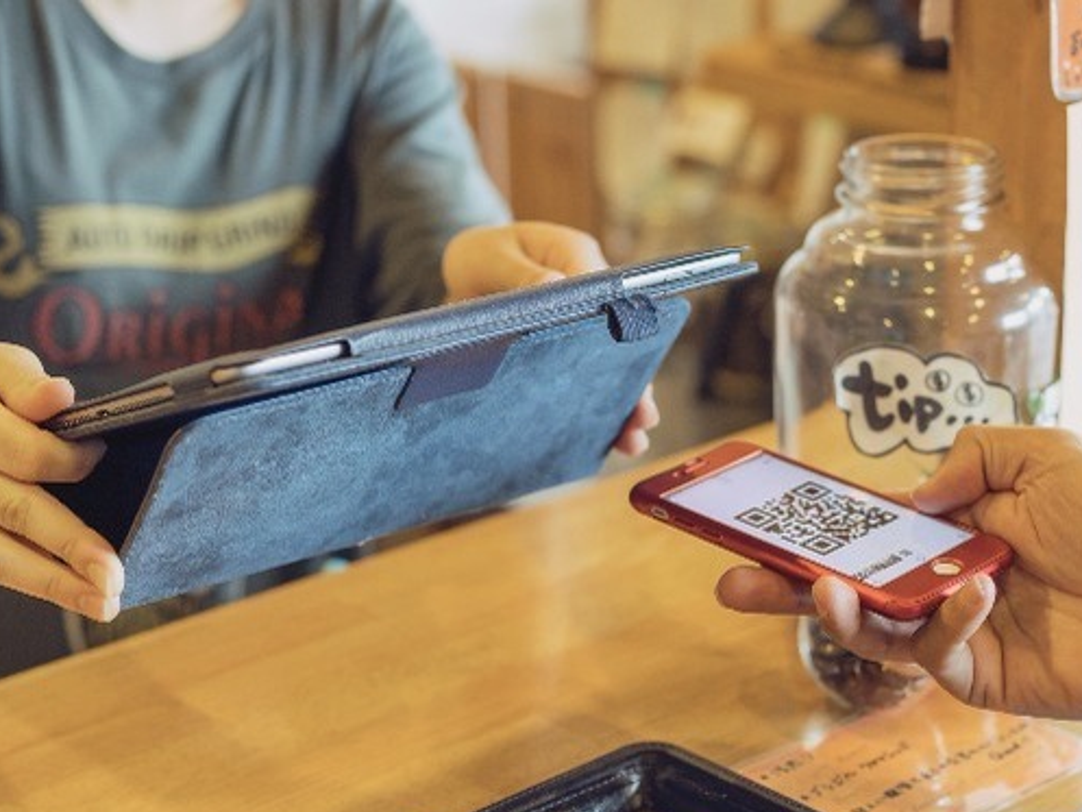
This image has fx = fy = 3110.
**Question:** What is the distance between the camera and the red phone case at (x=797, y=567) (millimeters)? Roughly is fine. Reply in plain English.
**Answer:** Looks like 1082 millimetres.

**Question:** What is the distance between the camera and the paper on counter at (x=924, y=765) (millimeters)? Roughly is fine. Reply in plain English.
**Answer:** Looks like 1154 millimetres.

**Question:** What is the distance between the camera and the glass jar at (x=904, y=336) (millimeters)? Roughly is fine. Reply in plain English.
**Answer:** Looks like 1202 millimetres.

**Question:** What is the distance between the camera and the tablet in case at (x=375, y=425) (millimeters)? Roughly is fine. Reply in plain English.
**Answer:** Looks like 1060 millimetres.

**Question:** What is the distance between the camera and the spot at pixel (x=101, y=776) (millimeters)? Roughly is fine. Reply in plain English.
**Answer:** Looks like 1144 millimetres.

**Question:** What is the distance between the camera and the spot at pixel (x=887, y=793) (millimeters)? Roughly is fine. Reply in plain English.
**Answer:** Looks like 1132 millimetres.

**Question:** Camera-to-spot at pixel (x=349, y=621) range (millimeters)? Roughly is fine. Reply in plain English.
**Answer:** Maybe 1262 millimetres.

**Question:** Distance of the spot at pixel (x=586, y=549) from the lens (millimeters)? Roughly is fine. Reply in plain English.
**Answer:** 1327 millimetres, roughly.

